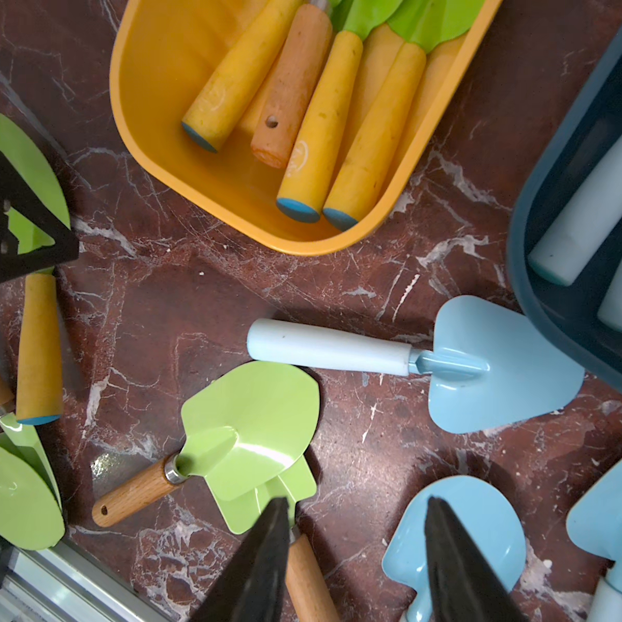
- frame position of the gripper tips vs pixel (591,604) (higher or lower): higher
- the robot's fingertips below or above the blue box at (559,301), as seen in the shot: below
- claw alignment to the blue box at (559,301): right: 114 mm; up: 4 mm
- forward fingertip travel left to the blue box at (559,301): 119 mm
